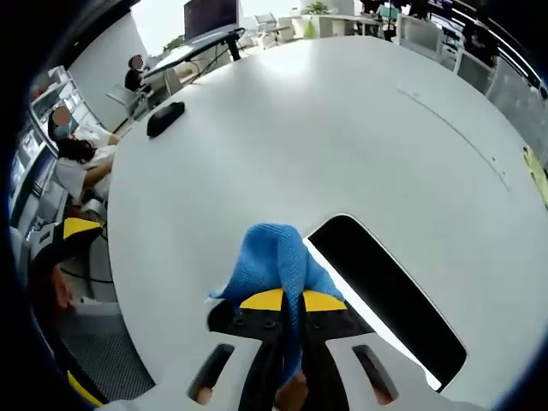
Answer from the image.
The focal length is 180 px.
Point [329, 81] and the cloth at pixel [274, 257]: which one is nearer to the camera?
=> cloth at pixel [274, 257]
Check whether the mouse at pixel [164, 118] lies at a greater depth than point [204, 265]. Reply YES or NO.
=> YES
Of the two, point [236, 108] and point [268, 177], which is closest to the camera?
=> point [268, 177]
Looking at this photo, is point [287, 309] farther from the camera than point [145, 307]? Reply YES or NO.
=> NO
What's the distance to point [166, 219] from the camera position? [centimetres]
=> 18.2
